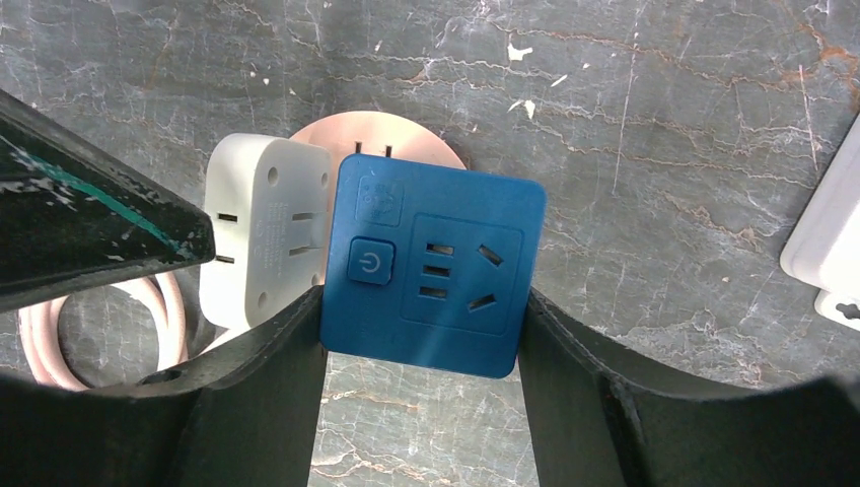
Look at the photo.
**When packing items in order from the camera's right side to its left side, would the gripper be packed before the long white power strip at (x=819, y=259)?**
no

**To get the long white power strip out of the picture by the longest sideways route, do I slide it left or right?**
left

